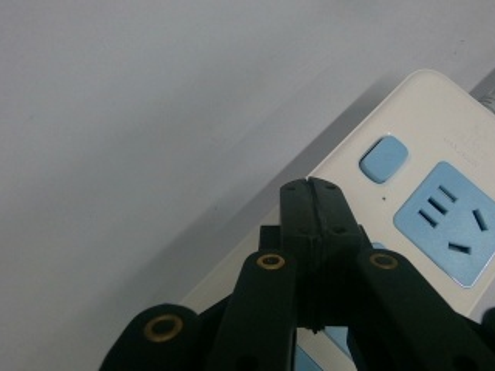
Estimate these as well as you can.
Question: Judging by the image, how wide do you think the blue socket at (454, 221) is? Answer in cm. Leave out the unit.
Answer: 3.4

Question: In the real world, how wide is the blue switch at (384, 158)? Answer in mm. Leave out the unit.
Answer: 12

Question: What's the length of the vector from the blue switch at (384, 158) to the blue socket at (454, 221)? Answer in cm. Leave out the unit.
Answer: 3.3

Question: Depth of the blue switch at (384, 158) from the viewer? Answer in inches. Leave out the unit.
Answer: 4.8

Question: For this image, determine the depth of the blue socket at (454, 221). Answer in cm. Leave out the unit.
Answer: 11.7

